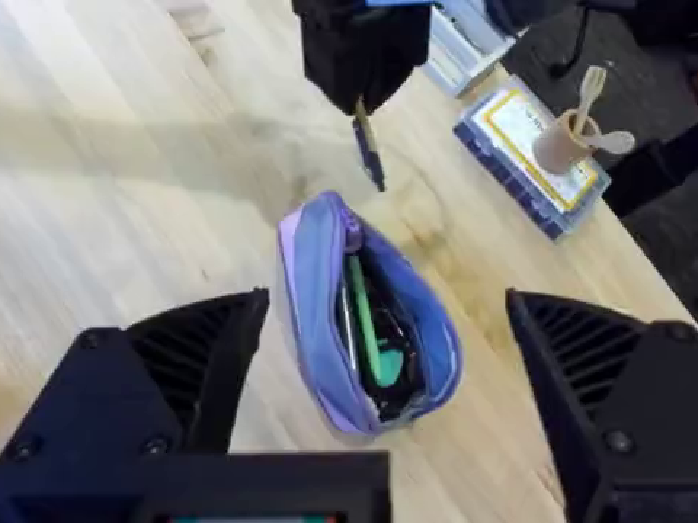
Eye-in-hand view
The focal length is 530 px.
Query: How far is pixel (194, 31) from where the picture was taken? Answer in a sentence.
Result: The camera is 0.568 m from pixel (194, 31).
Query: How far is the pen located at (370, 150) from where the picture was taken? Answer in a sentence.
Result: The camera is 0.420 m from the pen located at (370, 150).
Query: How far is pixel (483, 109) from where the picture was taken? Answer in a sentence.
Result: The camera is 0.643 m from pixel (483, 109).
